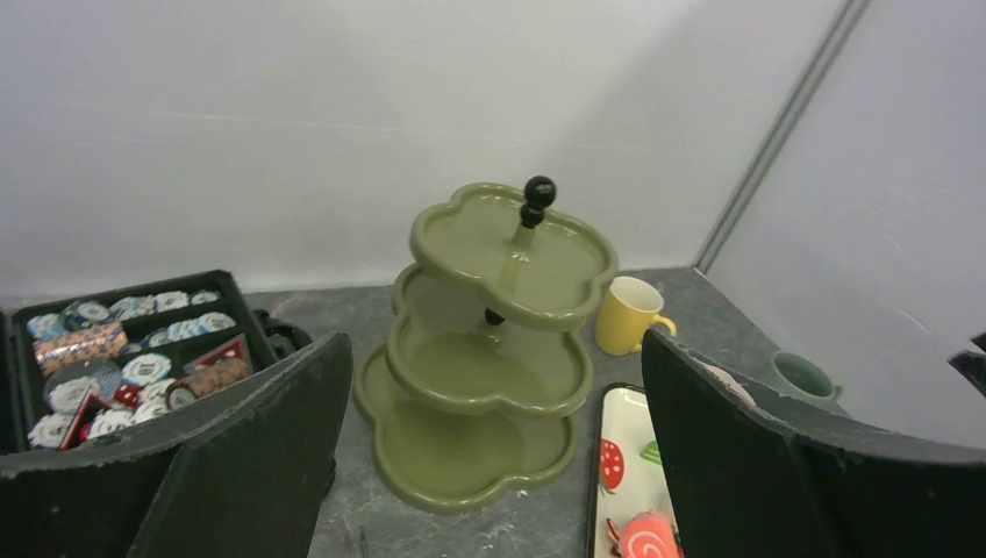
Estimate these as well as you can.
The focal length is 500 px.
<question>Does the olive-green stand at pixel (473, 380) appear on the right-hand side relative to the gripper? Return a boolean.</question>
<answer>false</answer>
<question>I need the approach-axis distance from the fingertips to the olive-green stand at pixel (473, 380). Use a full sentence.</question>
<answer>Along where the gripper points, the separation between its tips and the olive-green stand at pixel (473, 380) is 15.5 centimeters.</answer>
